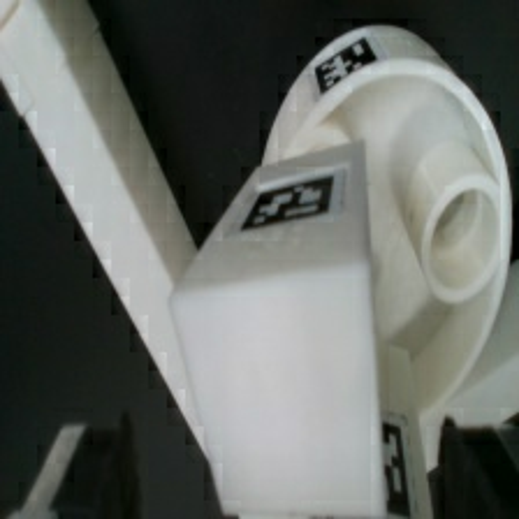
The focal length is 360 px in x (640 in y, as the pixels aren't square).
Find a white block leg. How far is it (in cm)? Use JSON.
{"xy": [279, 348], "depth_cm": 6.4}
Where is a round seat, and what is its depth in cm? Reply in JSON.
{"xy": [429, 221], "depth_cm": 13.9}
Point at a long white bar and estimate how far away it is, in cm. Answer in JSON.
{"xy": [82, 186], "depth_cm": 13.3}
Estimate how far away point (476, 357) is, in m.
0.160
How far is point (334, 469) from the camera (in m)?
0.070
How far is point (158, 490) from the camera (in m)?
0.226
